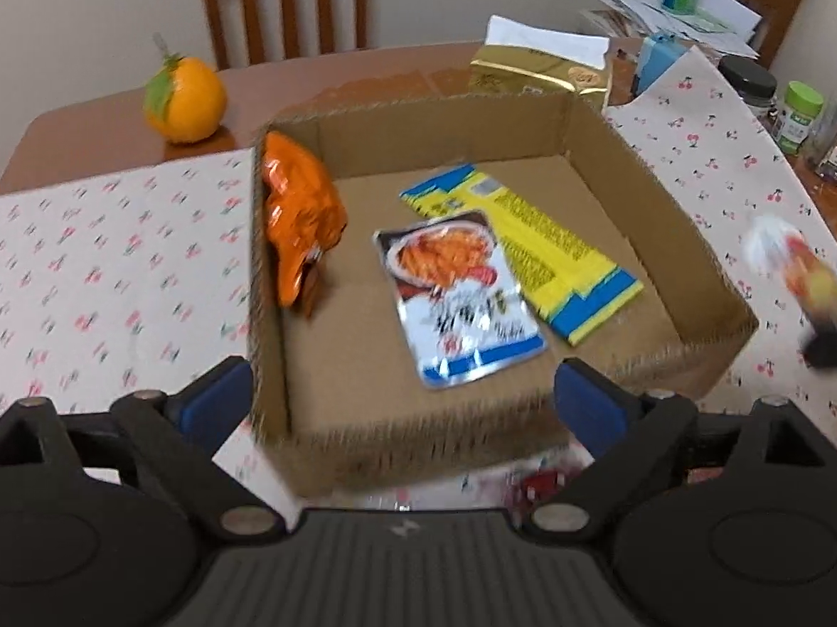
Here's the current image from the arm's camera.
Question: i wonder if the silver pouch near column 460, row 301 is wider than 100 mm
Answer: no

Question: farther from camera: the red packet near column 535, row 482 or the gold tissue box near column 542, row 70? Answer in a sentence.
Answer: Measured from the camera, the farther of the red packet near column 535, row 482 and the gold tissue box near column 542, row 70 is the gold tissue box.

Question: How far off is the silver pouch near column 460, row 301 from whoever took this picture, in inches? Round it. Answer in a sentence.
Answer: The silver pouch near column 460, row 301 is at a depth of 12 in.

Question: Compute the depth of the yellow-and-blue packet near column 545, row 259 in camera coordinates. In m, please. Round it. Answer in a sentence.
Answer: The distance between the lens and the yellow-and-blue packet near column 545, row 259 is 0.32 m.

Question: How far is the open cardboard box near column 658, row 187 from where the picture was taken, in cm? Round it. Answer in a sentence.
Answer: The camera is separated from the open cardboard box near column 658, row 187 by 31 cm.

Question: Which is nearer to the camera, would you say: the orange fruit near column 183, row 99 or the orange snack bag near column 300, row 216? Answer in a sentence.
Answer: Measured from the camera, the closer of the orange fruit near column 183, row 99 and the orange snack bag near column 300, row 216 is the orange snack bag.

